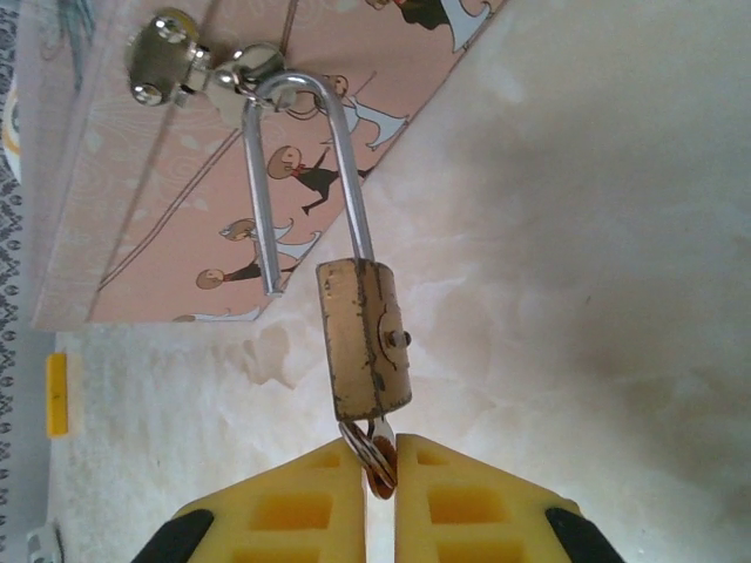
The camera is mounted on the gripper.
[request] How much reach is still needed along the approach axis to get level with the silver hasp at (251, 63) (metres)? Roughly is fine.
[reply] Roughly 0.05 metres.
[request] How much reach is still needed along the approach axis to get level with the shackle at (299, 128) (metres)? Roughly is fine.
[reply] Roughly 0.07 metres.
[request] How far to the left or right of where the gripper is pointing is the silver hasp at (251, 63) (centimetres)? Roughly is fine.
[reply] 3 centimetres to the left.
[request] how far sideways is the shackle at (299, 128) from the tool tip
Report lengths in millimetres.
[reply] 22 millimetres to the left.
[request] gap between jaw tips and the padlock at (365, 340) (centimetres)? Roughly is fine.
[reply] Roughly 3 centimetres.
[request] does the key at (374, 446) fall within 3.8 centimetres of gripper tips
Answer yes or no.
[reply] Yes.
